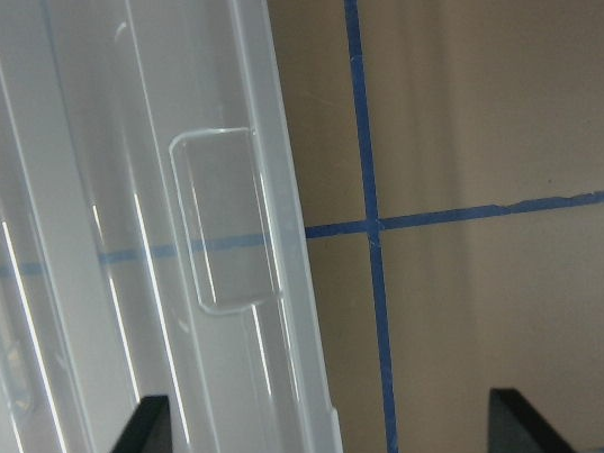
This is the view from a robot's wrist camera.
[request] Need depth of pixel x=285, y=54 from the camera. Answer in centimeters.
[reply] About 40.2 centimeters from the camera.
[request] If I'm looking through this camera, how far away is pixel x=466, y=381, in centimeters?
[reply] The depth is 46.6 centimeters.
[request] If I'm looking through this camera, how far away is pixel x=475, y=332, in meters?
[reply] 0.457 meters or so.
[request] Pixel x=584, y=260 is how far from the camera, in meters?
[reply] 0.450 meters.
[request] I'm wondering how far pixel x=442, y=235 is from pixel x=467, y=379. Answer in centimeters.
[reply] Just about 13.3 centimeters.
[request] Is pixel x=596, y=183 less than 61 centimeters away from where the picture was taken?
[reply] Yes
